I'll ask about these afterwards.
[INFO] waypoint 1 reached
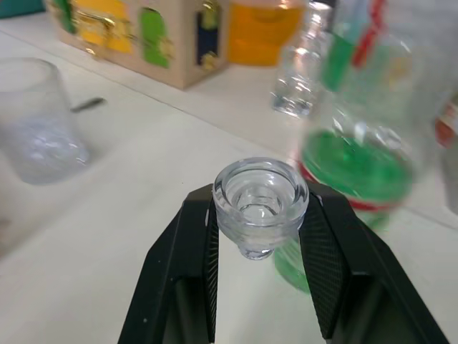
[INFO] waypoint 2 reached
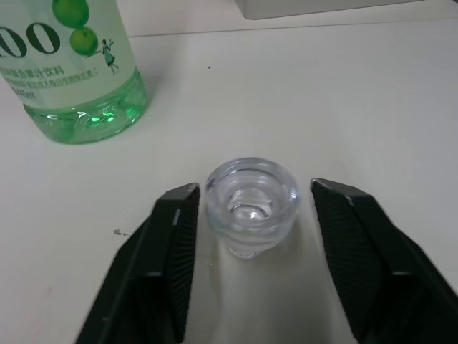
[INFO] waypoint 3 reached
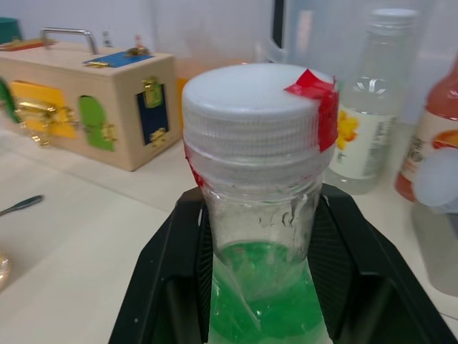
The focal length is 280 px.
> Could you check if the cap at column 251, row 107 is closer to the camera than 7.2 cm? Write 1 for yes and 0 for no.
1
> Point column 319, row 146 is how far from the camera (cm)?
6.1 cm
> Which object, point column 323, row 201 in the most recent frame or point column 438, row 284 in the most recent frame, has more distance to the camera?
Point column 438, row 284 in the most recent frame
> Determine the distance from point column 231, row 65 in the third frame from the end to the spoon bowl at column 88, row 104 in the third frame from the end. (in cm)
24.2 cm
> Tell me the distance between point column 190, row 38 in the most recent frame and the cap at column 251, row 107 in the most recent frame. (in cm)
42.0 cm
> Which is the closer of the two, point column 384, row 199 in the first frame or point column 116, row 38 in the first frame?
Point column 384, row 199 in the first frame
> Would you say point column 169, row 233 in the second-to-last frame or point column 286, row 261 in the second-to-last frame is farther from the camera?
Point column 286, row 261 in the second-to-last frame
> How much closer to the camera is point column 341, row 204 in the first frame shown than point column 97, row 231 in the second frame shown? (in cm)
3.4 cm
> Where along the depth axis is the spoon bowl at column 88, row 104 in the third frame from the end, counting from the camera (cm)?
36.8 cm
